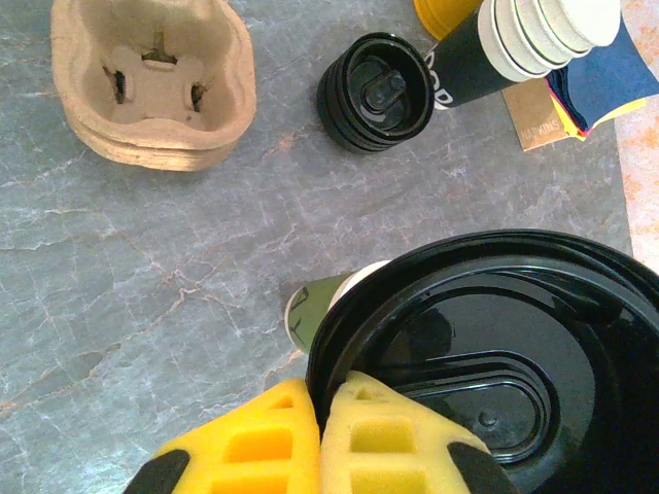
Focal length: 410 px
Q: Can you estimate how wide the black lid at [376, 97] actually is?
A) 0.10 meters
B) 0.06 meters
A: A)
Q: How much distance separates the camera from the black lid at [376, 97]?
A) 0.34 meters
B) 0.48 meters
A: A)
